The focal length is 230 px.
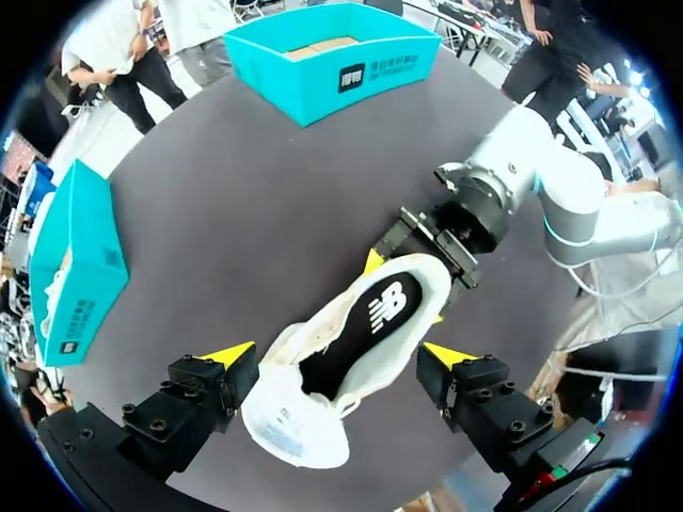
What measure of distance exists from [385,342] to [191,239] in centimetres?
31.1

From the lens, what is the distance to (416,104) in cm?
37.0

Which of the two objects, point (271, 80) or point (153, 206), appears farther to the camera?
point (153, 206)

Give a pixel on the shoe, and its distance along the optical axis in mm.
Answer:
(311,404), 187 mm

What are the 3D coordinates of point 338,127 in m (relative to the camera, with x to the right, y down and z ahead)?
(-0.002, -0.231, 0.343)

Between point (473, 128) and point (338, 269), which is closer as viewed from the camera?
point (338, 269)

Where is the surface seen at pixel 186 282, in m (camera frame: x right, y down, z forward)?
(-0.230, 0.032, 0.282)

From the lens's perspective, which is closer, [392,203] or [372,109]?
[392,203]

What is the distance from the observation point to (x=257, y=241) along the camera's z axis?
299 millimetres

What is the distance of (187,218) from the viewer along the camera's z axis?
0.300 meters

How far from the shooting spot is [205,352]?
263 mm

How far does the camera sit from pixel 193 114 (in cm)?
34.4

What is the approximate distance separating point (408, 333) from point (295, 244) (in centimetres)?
18.3

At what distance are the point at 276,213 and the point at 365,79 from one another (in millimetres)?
290

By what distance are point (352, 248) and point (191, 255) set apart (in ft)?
0.794

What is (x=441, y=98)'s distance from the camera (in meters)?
0.381

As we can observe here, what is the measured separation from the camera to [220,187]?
0.312 meters

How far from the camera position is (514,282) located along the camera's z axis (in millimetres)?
305
